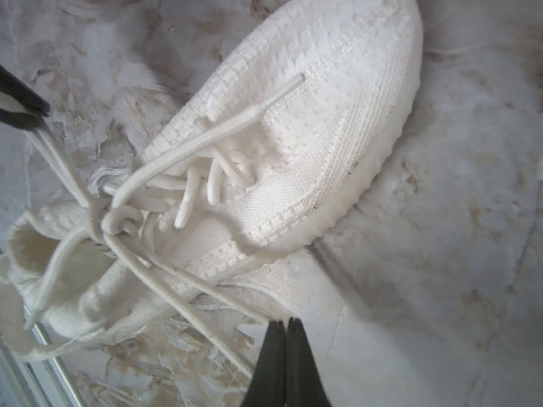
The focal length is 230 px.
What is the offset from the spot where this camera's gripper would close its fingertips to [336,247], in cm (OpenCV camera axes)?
(3.0, -2.7, 3.1)

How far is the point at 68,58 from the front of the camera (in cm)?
18.5

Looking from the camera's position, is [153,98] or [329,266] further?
[153,98]

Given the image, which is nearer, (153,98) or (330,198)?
(330,198)

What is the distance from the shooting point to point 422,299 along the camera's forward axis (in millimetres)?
113

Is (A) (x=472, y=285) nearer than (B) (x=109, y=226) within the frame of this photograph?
No

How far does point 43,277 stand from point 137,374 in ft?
0.45

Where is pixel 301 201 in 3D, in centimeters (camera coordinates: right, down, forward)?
(1.3, -0.1, 9.4)

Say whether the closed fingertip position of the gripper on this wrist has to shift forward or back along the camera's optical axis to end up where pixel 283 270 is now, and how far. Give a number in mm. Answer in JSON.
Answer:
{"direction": "forward", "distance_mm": 43}

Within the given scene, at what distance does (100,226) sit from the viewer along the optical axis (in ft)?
0.28

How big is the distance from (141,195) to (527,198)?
6.54 inches

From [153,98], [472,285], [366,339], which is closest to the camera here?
[472,285]

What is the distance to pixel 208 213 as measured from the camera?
10.6 cm

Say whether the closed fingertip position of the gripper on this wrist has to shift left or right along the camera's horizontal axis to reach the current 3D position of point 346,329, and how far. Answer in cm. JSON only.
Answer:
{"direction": "right", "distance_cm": 3.6}

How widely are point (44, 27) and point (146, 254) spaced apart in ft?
0.71

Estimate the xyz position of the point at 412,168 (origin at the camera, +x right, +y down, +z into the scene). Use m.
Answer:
(0.071, -0.016, 0.109)

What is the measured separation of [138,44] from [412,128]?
0.592 feet

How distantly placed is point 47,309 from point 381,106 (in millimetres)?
161

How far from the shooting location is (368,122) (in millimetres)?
86

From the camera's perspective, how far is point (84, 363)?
0.21 meters

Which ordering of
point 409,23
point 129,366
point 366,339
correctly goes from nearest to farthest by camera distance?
point 409,23 < point 366,339 < point 129,366

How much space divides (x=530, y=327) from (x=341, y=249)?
0.09 meters

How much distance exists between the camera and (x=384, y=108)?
85mm

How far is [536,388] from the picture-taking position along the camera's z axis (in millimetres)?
100

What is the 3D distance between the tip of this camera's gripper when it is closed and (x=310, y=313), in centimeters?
4.5

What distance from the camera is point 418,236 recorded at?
0.11 m

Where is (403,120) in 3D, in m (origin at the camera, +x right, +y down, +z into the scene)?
(0.056, -0.033, 0.093)
